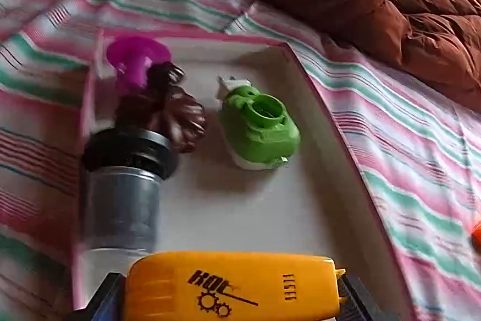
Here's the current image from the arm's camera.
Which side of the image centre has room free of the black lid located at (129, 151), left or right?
right
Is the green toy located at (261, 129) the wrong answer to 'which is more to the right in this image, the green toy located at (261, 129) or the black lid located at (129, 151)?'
no
